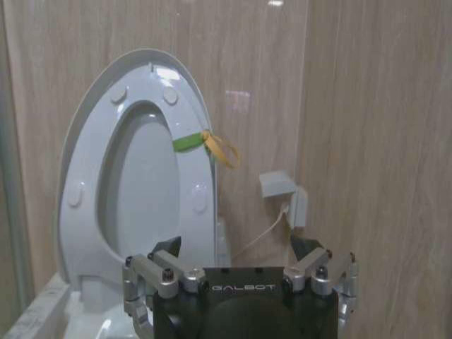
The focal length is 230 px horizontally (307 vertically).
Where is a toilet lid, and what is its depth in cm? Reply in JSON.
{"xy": [132, 193], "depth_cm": 60.7}
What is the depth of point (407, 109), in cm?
37.4
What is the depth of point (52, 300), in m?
0.586
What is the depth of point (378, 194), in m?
0.431
